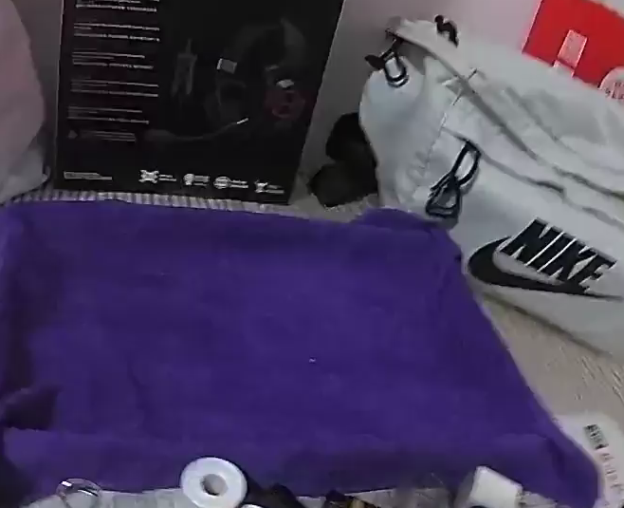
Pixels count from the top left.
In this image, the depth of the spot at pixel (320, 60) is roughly 457 mm.
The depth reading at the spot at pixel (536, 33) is 572 mm.
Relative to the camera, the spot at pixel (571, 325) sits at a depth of 482 mm.
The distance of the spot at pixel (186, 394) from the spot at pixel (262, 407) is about 44 mm.
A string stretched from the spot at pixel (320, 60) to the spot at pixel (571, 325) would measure 307 mm.
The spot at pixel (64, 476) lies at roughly 240 mm from the camera.
